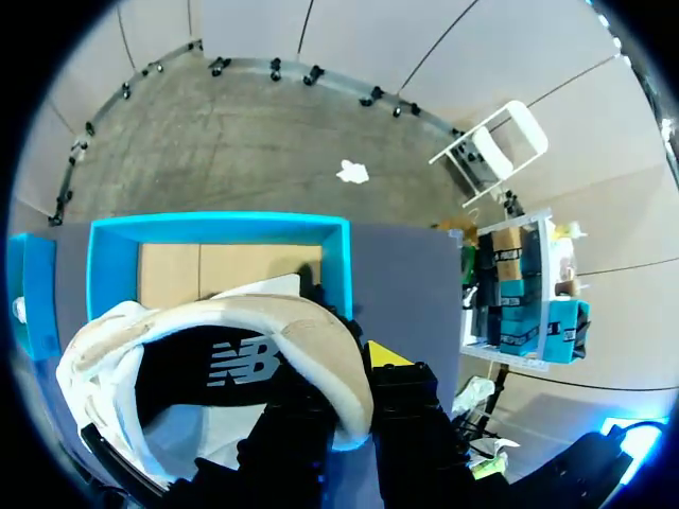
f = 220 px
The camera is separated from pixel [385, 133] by 1420 millimetres.
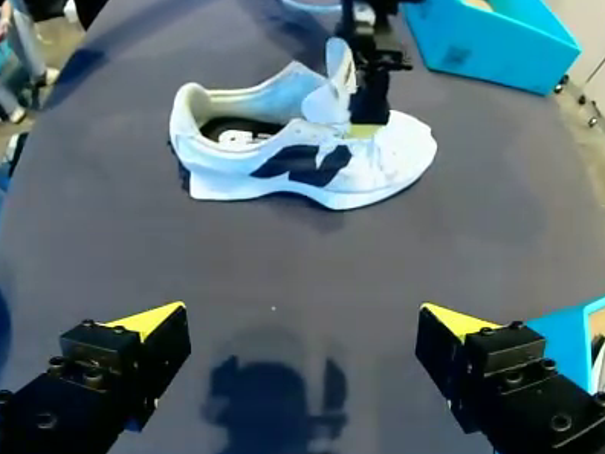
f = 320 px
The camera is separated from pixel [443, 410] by 281 millimetres.
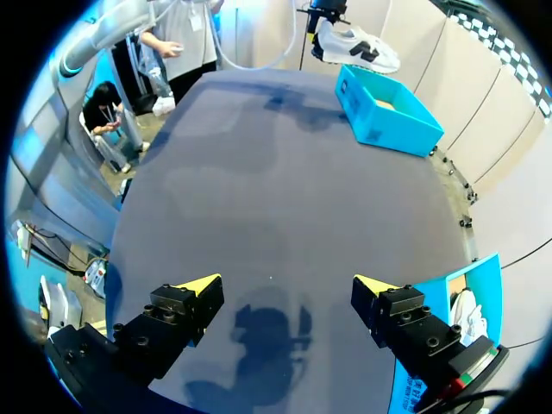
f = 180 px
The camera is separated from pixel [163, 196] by 349 millimetres.
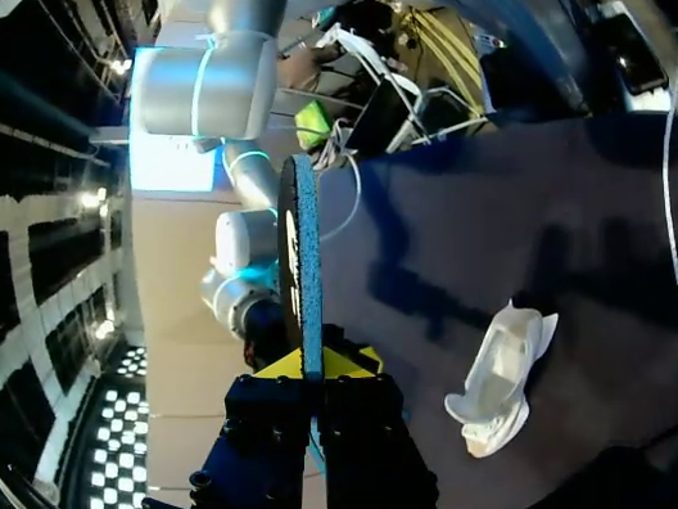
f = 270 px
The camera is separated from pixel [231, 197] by 2097 millimetres.
